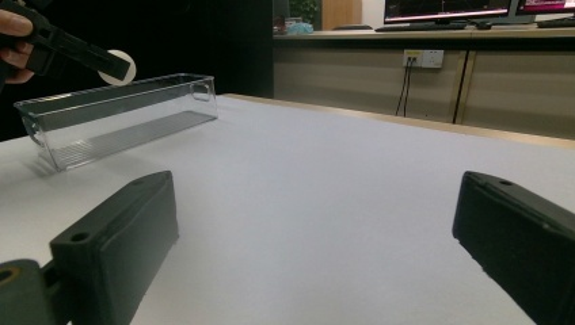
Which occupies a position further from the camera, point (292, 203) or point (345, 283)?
point (292, 203)

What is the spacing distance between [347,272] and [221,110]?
0.454 metres

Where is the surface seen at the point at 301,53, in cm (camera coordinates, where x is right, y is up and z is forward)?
(8.9, 66.1, 178.7)

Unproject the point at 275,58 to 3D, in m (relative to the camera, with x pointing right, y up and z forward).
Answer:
(-0.072, 0.672, 1.914)

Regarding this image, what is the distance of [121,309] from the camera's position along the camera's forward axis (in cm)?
6.1

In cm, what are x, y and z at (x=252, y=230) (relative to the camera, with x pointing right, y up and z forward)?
(-2.8, -5.6, 24.2)

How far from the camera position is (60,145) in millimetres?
347

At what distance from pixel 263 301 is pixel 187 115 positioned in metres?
0.368

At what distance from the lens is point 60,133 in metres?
0.342

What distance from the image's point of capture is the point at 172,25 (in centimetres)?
104.6

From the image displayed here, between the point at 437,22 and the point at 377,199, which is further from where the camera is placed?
the point at 437,22

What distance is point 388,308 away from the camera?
171 mm

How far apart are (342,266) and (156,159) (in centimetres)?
28.5

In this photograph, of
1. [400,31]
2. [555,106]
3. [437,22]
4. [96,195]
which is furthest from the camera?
[437,22]

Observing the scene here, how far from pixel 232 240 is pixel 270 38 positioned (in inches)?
54.00

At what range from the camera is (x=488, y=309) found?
0.166m

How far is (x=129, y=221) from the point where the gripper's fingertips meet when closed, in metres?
0.065

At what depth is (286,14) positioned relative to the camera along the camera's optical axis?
2029mm

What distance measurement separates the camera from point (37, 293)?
46 millimetres

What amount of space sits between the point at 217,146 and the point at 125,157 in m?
0.122

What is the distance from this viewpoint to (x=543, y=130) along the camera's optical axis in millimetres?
1237

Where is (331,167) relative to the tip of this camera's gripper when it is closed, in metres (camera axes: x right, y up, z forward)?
(0.042, 0.001, 0.223)

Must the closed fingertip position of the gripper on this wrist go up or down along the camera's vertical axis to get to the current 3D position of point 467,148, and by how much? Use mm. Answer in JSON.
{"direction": "up", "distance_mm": 24}

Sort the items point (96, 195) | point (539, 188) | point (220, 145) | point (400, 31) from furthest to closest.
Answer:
1. point (400, 31)
2. point (220, 145)
3. point (96, 195)
4. point (539, 188)

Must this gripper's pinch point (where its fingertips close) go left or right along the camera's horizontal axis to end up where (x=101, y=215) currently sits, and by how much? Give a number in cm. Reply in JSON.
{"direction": "left", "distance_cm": 4.8}

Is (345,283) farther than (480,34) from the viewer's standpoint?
No

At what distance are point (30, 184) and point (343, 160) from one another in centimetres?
36.3
